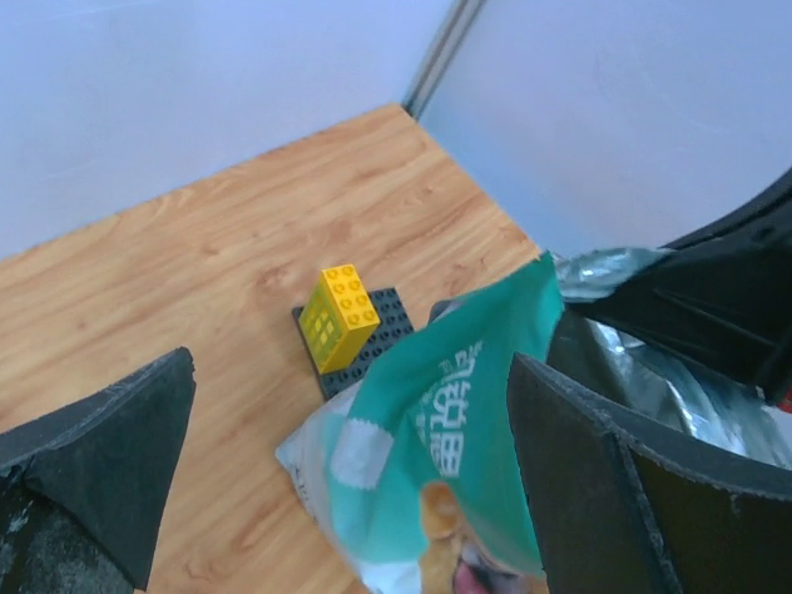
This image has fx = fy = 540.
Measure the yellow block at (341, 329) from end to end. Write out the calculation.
Real size: about 9.0 cm
Edge pixels: (319, 274), (354, 359)
Apparent size = sqrt((354 - 319)^2 + (359 - 274)^2) = 92 px
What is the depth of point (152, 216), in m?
0.58
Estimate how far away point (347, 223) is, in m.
0.67
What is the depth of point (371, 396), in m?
0.28
